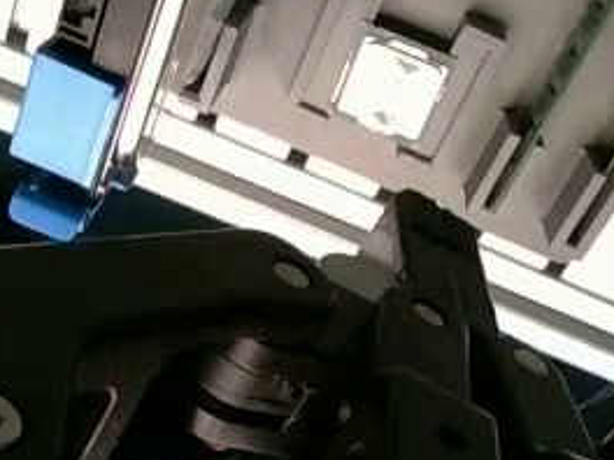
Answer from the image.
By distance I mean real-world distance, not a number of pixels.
[request] What's the straight distance from the point at x=36, y=310 over to the point at x=301, y=275?
[reply] 3.8 centimeters
[request] What's the straight distance from the point at x=315, y=140 over to the point at x=503, y=403?
[reply] 26.3 centimeters
[request] What's the straight distance from the point at x=122, y=110 over to the point at x=96, y=133?
[reply] 0.8 centimeters
[request] Depth reading at the point at x=36, y=310?
[reply] 9.1 centimeters
[request] From this vantage point, how far off is the point at x=301, y=275?
[reply] 11.9 centimeters
